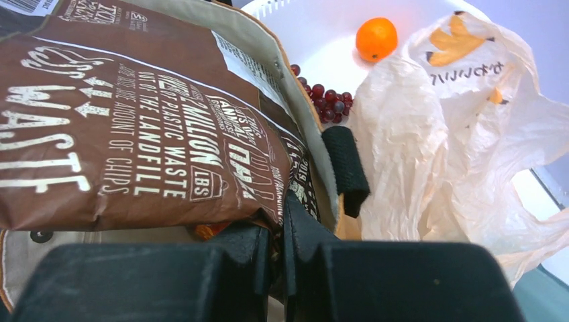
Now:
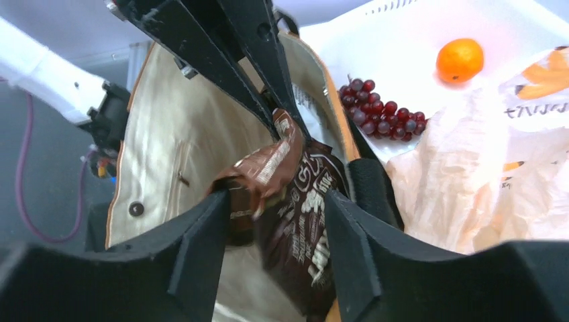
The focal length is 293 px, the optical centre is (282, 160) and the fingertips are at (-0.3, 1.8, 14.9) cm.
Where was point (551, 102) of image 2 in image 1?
[458, 68]
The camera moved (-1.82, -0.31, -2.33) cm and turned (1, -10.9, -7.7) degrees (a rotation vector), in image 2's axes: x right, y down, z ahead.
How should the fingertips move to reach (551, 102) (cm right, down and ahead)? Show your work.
Match in image 1: (458, 68)
Lens distortion: small
With the camera's turn undone = (458, 68) rotated by (-1, 10.9, 7.7) degrees = (556, 92)
Disparity in y = 92 - 102 = -10 px
Pixels from centre = 92 - 160 = -68 px
Depth = (focal length * move down - pixels from centre * move ahead) / disparity = (293 * (-0.31) - (-68) * (-2.33)) / (-10) = (-90.83 - 158.44) / (-10) = -249.27 / (-10) = 24.9 cm
Right of the camera ≈ 23.3 cm
Down from the camera ≈ -5.0 cm
Offset = (right, down, depth) - fingertips = (23.3, -5.0, 24.9) - (-0.3, 1.8, 14.9) = (23.6, -6.8, 10.0) cm
Between the fingers? no
